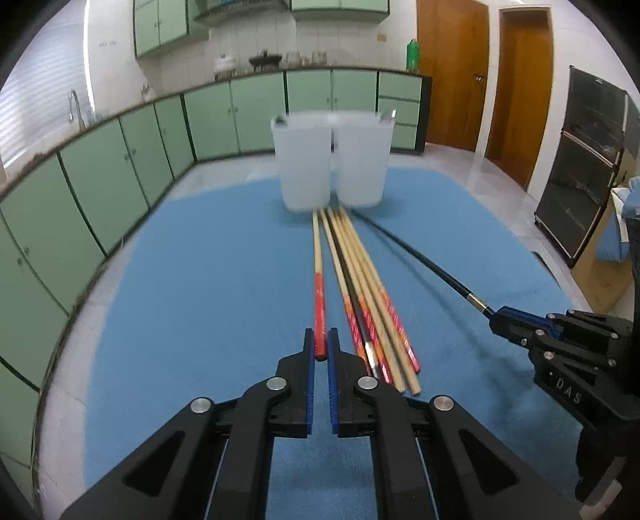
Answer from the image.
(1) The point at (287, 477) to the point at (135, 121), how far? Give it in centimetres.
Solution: 183.0 cm
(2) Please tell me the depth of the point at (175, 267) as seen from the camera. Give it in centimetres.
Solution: 26.0 cm
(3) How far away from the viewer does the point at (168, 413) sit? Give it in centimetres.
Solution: 14.4 cm
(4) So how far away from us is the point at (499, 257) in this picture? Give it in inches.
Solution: 10.1 in
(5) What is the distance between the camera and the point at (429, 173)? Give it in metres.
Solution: 0.433 m
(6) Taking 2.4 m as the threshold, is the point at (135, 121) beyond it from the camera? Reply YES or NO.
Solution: NO
